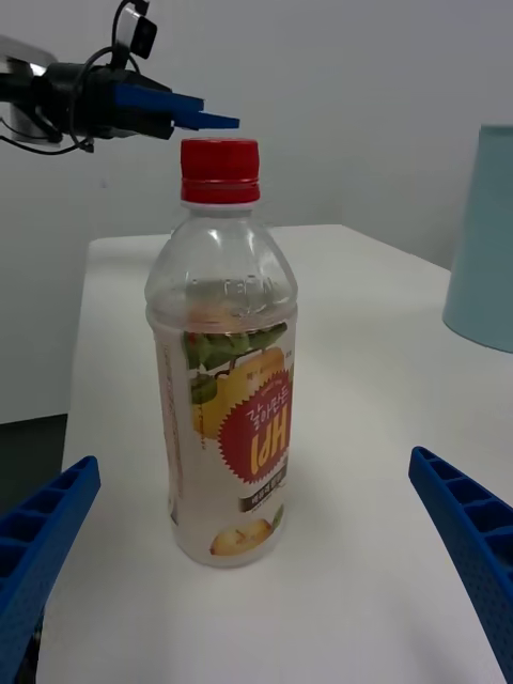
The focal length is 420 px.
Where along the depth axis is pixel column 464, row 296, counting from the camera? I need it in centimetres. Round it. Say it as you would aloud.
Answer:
forty-eight centimetres
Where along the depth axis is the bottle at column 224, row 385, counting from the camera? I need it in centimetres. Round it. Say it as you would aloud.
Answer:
seventeen centimetres
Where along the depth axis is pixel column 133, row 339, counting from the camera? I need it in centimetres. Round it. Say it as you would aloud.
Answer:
forty-seven centimetres
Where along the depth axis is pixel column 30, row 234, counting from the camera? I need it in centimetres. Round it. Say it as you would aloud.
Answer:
one hundred twenty-nine centimetres
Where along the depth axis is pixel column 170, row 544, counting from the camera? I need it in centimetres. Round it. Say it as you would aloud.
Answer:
twenty-four centimetres
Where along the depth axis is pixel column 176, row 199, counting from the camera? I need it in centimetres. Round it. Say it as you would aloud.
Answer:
one hundred thirty-seven centimetres
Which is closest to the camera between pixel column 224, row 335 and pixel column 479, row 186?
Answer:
pixel column 224, row 335
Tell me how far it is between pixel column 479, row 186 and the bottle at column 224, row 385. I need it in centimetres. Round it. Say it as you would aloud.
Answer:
forty centimetres
